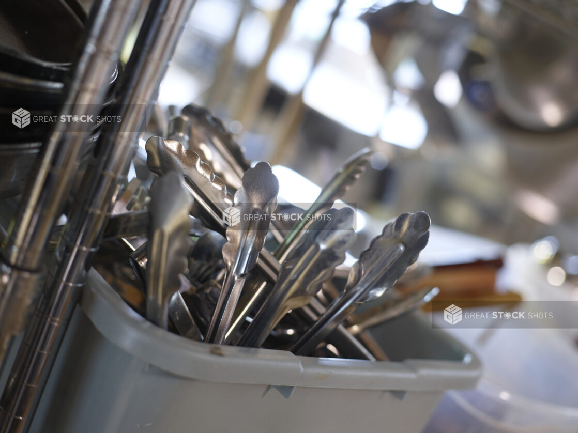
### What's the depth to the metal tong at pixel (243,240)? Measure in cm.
57.4 cm

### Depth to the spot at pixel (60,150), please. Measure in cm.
49.9 cm

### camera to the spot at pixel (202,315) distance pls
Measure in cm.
63.4 cm

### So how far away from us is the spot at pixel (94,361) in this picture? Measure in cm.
55.4 cm

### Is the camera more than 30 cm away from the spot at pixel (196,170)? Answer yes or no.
yes

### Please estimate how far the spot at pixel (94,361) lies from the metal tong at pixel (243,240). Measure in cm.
13.9 cm

